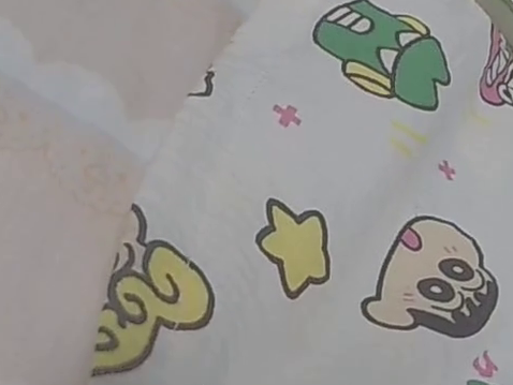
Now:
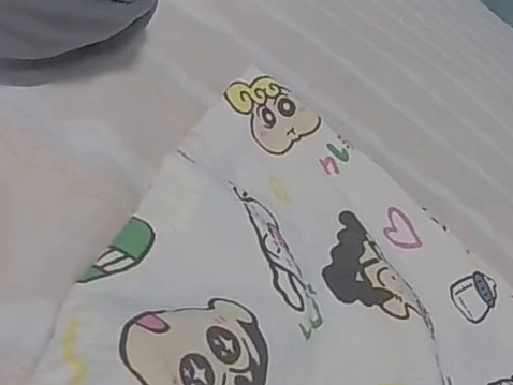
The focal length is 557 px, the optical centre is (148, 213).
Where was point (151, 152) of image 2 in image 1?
out of view
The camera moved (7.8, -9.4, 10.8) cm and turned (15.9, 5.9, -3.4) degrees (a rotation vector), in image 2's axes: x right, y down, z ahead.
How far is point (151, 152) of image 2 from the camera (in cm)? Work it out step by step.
In image 1: out of view, so can't triangulate
Estimated depth: about 21.4 cm
